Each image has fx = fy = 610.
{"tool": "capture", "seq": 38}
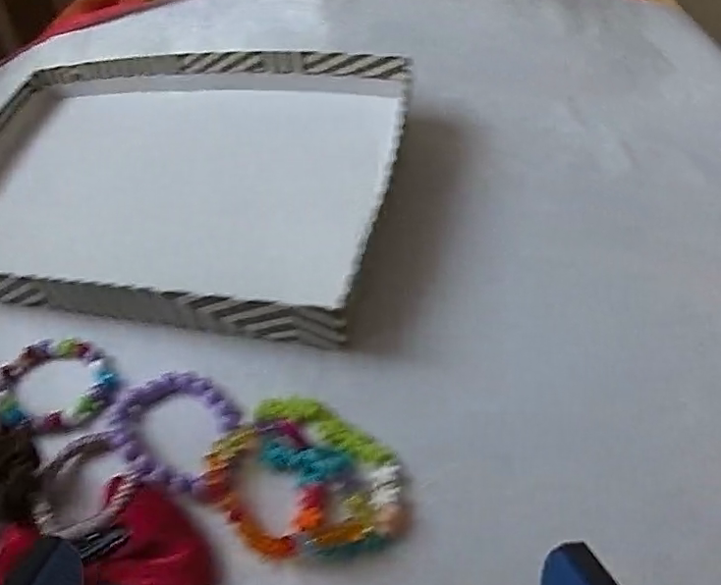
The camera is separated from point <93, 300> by 306 mm.
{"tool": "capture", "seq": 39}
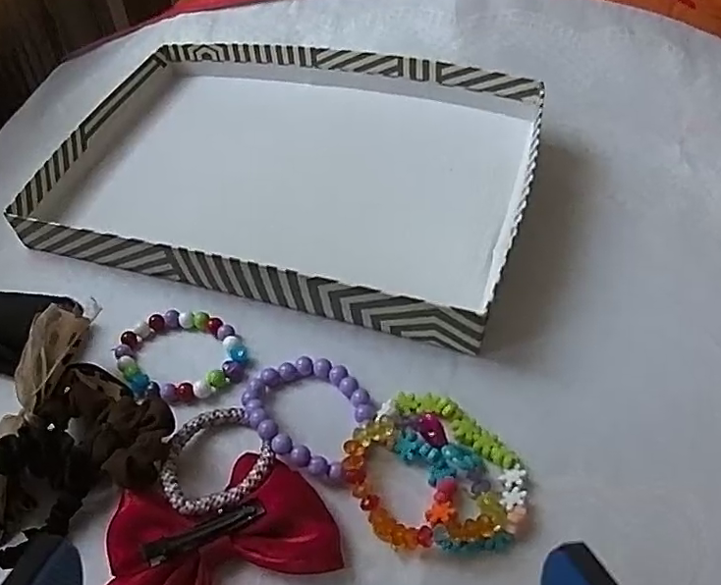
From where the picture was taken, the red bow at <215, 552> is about 233 mm away.
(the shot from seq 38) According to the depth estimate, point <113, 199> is 391 mm from the camera.
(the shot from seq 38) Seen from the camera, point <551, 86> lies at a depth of 457 mm.
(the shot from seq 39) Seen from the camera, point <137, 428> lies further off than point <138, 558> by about 36 mm.
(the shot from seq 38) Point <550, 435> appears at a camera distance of 269 mm.
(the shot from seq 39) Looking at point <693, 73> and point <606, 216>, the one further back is point <693, 73>.
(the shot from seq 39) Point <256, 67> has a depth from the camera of 488 mm.
